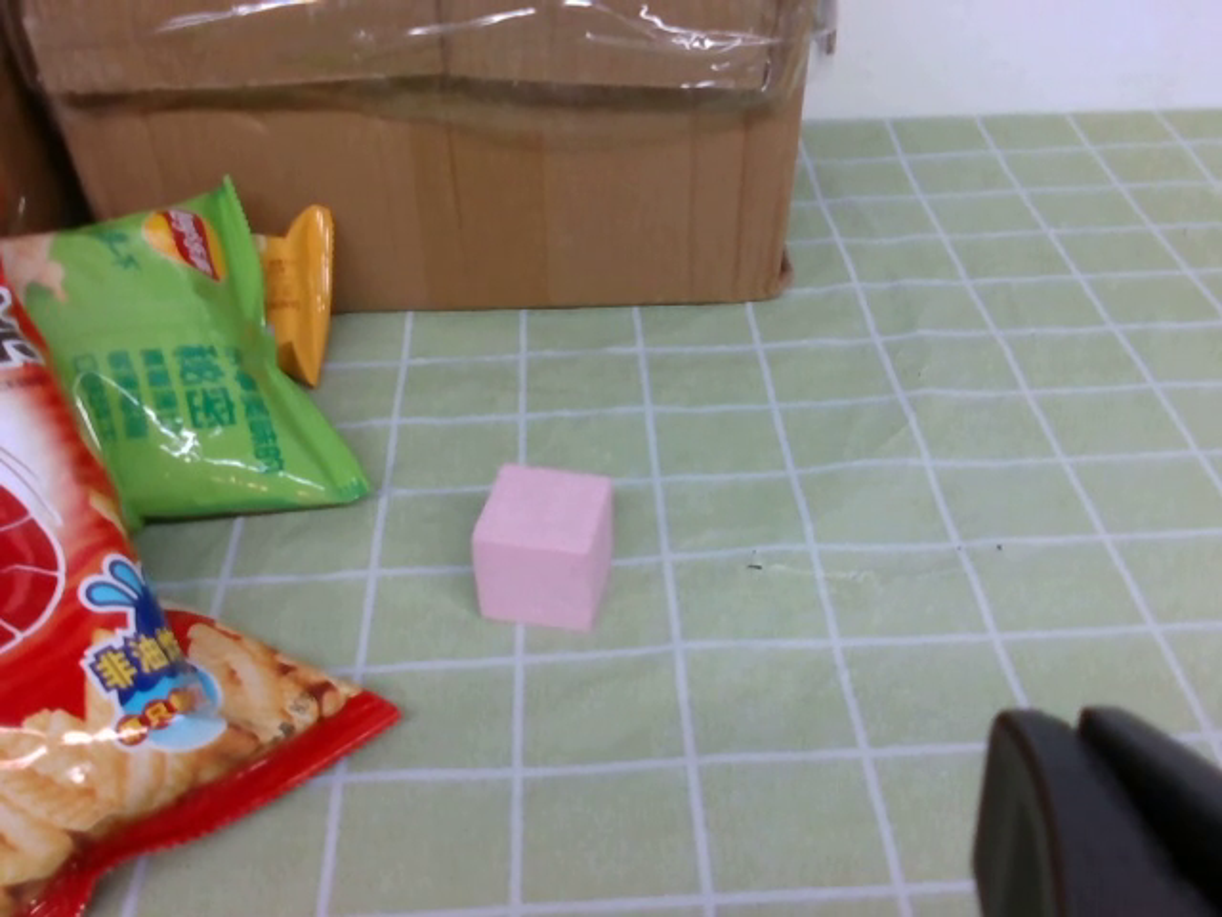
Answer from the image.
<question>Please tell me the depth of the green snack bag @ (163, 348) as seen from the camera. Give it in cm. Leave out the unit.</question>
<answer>38.3</answer>
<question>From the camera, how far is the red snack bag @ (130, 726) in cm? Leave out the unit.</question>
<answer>28.1</answer>
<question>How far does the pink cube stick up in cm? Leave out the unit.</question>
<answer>3.6</answer>
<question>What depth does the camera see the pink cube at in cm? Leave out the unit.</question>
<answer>34.9</answer>
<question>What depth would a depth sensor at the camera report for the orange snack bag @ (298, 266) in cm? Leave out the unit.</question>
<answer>45.7</answer>
